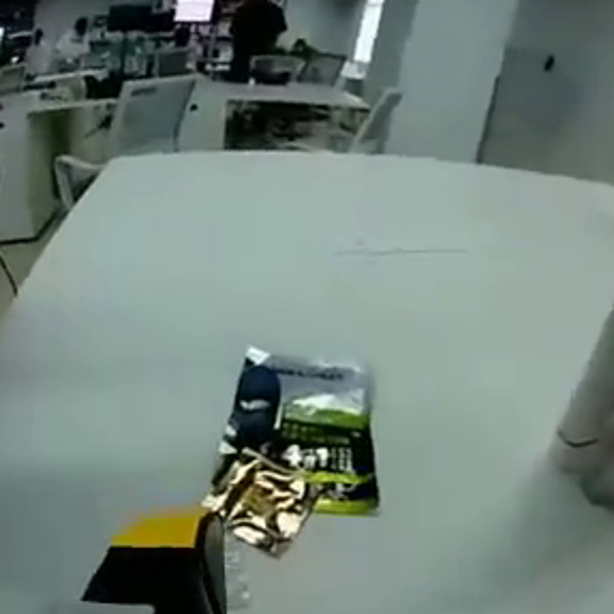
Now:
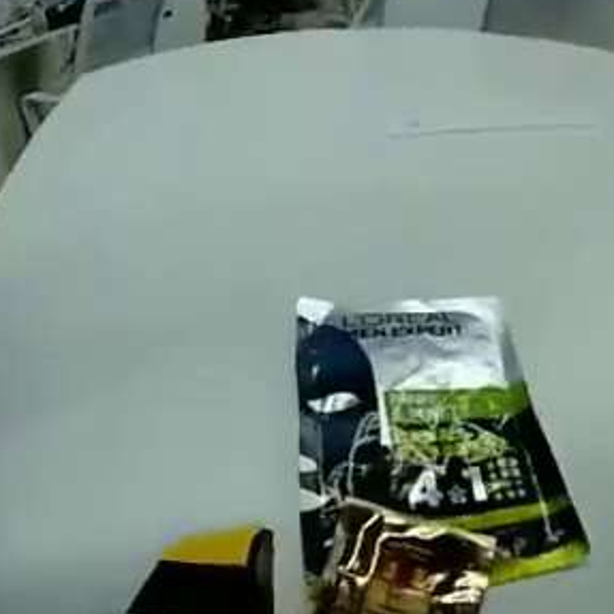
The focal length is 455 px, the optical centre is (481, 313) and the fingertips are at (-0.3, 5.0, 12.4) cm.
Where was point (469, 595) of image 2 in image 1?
[298, 512]
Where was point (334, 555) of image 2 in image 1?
[228, 474]
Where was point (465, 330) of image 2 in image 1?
[345, 378]
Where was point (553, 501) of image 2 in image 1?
[364, 476]
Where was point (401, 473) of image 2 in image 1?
[279, 444]
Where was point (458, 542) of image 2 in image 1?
[300, 483]
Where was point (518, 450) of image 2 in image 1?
[353, 446]
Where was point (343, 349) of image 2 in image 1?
[268, 378]
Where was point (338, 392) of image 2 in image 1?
[258, 399]
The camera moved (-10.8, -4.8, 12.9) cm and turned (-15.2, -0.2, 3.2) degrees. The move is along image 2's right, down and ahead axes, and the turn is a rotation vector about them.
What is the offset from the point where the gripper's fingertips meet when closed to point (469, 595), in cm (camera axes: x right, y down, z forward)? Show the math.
Match in image 1: (298, 512)
Lens distortion: large, but it mostly cancels out here
With the camera's turn undone = (298, 512) rotated by (15.2, 0.2, -3.2) degrees = (321, 389)
Parallax in y = 389 − 595 = -206 px
Pixels from centre = 389 − 313 = 76 px
Depth = (focal length × move down − pixels from centre × move ahead) ÷ parallax = (455 × (-4.8) − 76 × 12.9) ÷ (-206) = (-2184 − 980.4) ÷ (-206) = -3164.4 ÷ (-206) = 15.4 cm
Right of the camera ≈ -0.4 cm
Down from the camera ≈ 11.2 cm
Offset = (right, down, depth) − fingertips = (-0.4, 11.2, 15.4) − (-0.3, 5.0, 12.4) = (-0.1, 6.2, 3.0) cm
Would closing now pinch that exact spot? no
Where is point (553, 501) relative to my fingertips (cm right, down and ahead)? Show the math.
Match in image 1: (364, 476)
Lens distortion: too large to triangulate
Estimated depth ≈ 19.2 cm
Right of the camera ≈ 3.3 cm
Down from the camera ≈ 8.6 cm
Offset = (right, down, depth) − fingertips = (3.3, 8.6, 19.2) − (-0.3, 5.0, 12.4) = (3.6, 3.6, 6.8) cm
Would closing now pinch that exact spot? no
